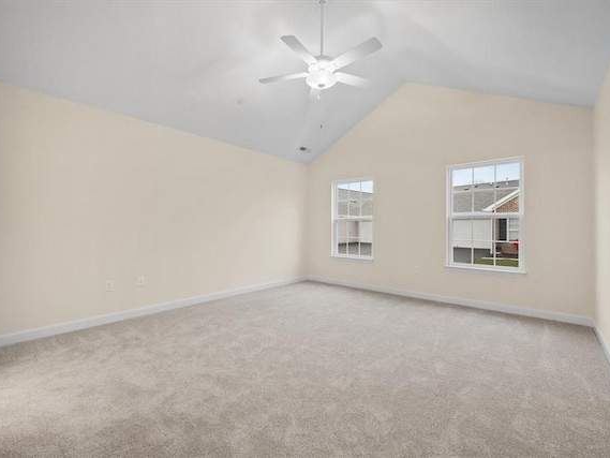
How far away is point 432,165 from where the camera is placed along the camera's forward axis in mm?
4943

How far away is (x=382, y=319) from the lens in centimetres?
397

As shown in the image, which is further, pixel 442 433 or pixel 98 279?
pixel 98 279

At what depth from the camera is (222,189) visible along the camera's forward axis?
498 centimetres

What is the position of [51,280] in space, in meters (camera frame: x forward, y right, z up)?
(3.26, -2.60, -0.53)

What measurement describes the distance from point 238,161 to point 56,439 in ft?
13.7

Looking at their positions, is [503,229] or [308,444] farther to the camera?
[503,229]

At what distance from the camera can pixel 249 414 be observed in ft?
6.41

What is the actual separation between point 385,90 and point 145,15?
3.49 meters

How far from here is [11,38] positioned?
261 cm

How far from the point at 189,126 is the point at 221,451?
12.8 feet

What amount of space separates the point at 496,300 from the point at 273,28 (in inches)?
167

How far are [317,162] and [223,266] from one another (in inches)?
111

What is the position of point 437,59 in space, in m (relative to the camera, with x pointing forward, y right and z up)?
(3.84, 1.54, 1.97)

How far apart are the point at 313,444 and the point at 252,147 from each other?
454cm

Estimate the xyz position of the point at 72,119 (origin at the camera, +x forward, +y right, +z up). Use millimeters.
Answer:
(3386, -2476, 1164)

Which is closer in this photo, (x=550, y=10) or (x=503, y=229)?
(x=550, y=10)

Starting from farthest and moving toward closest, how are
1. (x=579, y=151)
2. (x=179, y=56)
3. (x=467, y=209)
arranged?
(x=467, y=209), (x=579, y=151), (x=179, y=56)

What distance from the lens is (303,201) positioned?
6510mm

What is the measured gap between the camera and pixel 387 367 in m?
2.65

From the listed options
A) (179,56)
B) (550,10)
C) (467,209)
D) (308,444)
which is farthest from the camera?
(467,209)

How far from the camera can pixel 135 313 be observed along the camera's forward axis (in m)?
3.93

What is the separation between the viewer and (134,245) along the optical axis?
12.9ft
